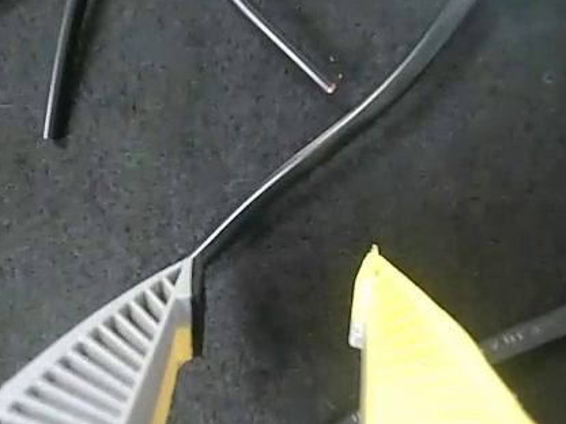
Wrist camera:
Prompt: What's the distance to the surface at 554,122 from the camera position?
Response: 5.0 inches

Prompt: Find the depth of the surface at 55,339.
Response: 5.6 inches

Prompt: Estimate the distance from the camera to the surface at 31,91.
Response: 5.5 inches

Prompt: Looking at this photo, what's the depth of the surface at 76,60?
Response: 5.4 inches

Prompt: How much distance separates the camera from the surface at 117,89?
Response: 5.4 inches

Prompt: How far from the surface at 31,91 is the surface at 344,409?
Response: 3.9 inches

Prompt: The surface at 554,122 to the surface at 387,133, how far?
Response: 1.2 inches

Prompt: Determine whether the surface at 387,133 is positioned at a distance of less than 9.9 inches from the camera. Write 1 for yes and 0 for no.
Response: 1

